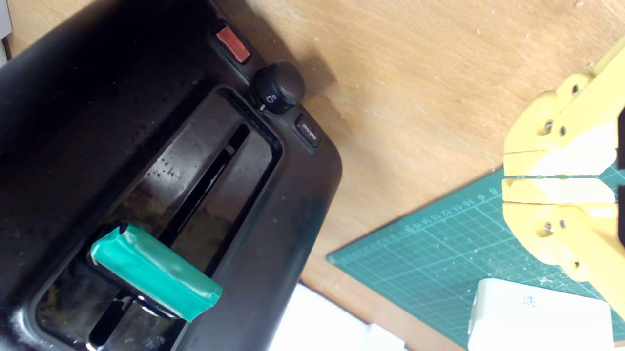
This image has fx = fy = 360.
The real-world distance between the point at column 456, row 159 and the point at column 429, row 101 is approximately 6.5 centimeters.
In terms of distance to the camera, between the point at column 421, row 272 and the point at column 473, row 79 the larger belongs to the point at column 421, row 272.
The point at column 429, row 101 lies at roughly 29.6 centimeters from the camera.
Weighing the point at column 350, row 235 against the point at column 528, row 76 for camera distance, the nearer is the point at column 528, row 76.
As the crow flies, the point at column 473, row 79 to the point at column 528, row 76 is 3.5 centimeters.
